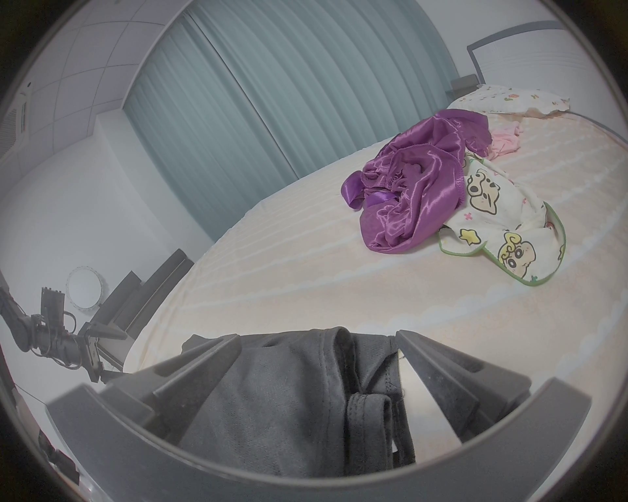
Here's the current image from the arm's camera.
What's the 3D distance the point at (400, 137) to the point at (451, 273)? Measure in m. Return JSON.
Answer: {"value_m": 0.233}
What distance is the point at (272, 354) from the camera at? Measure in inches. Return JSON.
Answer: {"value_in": 5.6}
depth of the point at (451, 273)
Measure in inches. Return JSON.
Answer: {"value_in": 5.1}
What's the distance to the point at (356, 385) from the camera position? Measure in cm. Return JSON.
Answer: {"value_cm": 9.3}
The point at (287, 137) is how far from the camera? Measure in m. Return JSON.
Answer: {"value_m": 1.320}
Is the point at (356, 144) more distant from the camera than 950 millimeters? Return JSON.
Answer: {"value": true}
